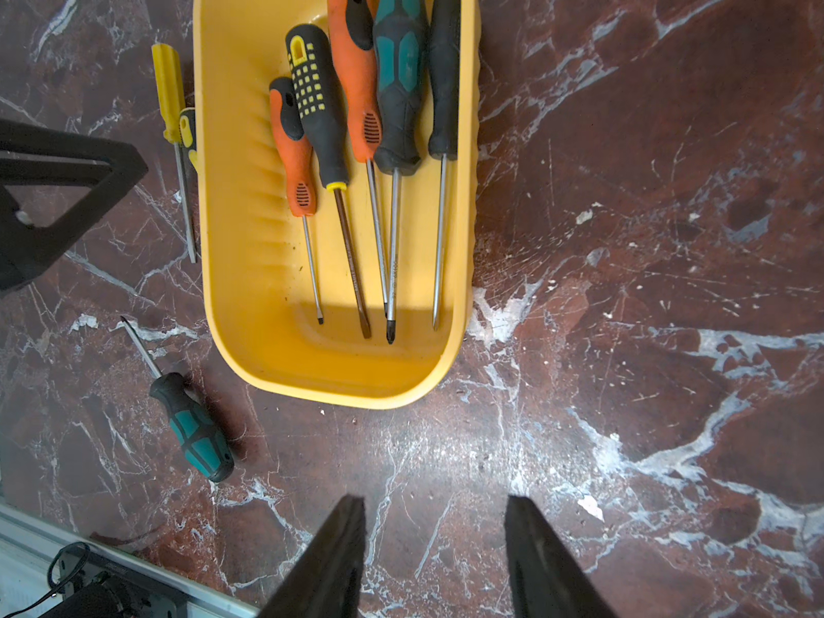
Report fingertip-to-green-handled screwdriver at <205, 449> range. (in meters)
Answer:
0.272
How far is it from the fingertips to the orange-handled screwdriver at <288, 130>, in meters?
Answer:
0.232
Please report the distance between the lens and the orange screwdriver at <353, 48>. (in meters)
Answer:
0.204
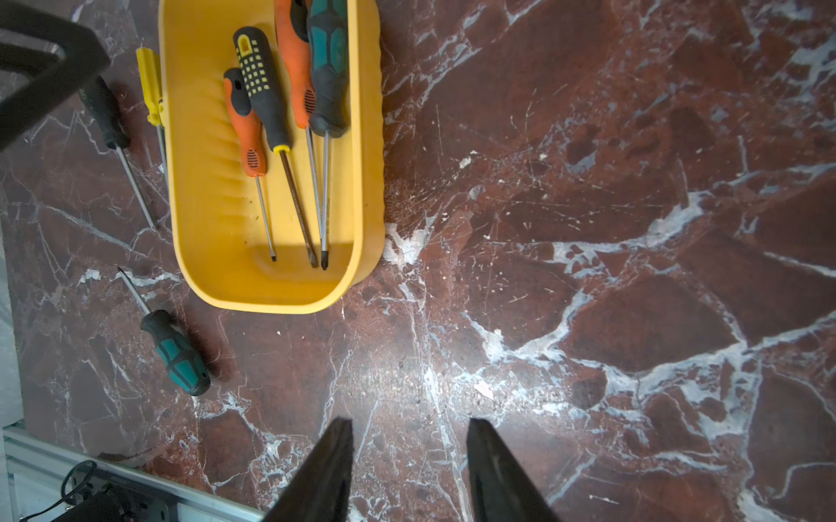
Report fingertip-to-orange screwdriver at <242, 115> range. (in meters)
Answer:
0.269
How far is it from the fingertips to the teal-handled screwdriver at <181, 357>, in meters?
Answer:
0.310
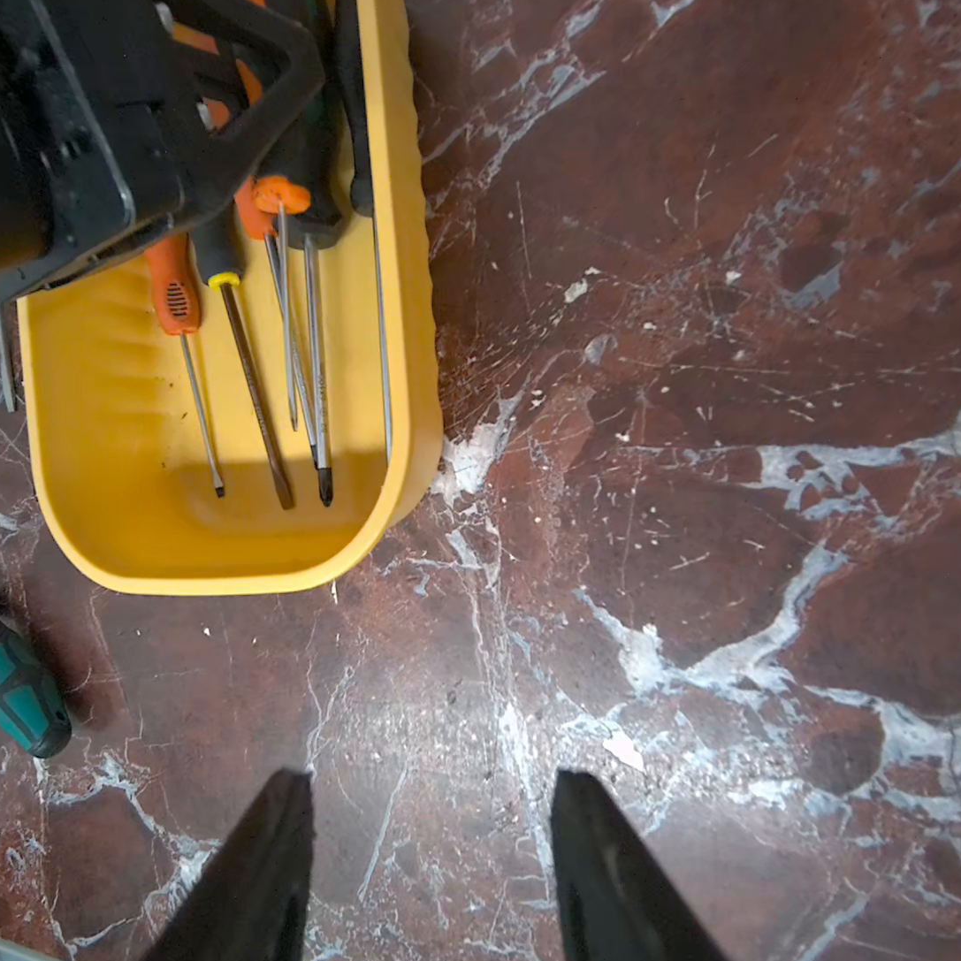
Report fingertip-to-teal-handled screwdriver at <20, 691> range. (in meters)
Answer:
0.304
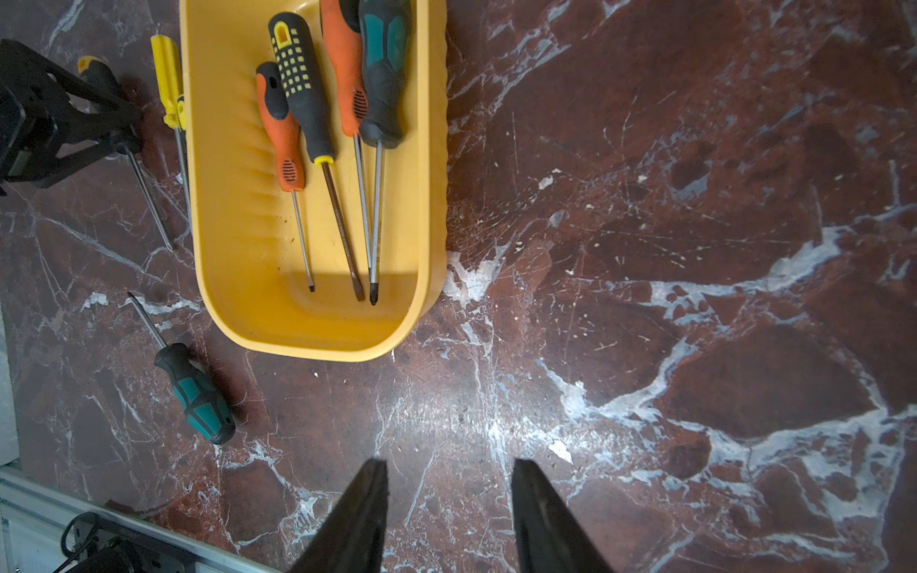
Report fingertip-to-orange screwdriver at <282, 126> range. (in meters)
Answer:
0.243
